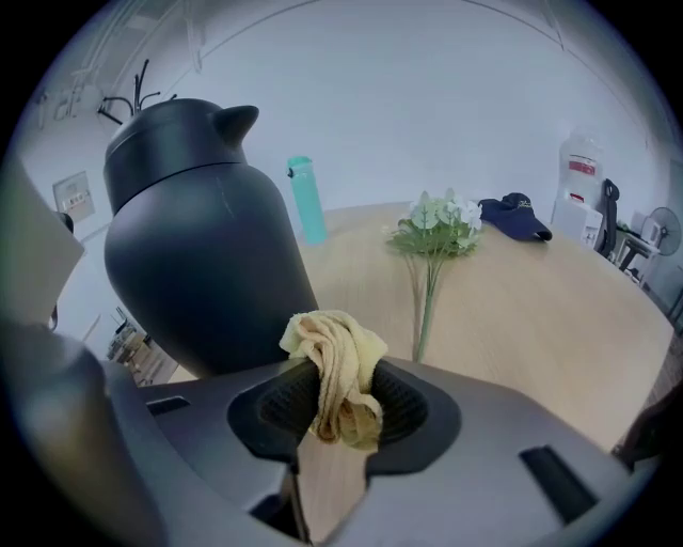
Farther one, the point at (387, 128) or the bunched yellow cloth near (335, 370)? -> The point at (387, 128) is more distant.
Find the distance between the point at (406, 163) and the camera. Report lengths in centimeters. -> Somewhere near 76 centimeters.
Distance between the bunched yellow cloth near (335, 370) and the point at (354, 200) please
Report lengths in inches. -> Roughly 38 inches in a straight line.
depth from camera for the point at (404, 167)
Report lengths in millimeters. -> Approximately 768 millimeters.
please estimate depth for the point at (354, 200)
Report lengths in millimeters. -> Depth: 907 millimeters.
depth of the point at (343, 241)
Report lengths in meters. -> Approximately 0.43 meters.
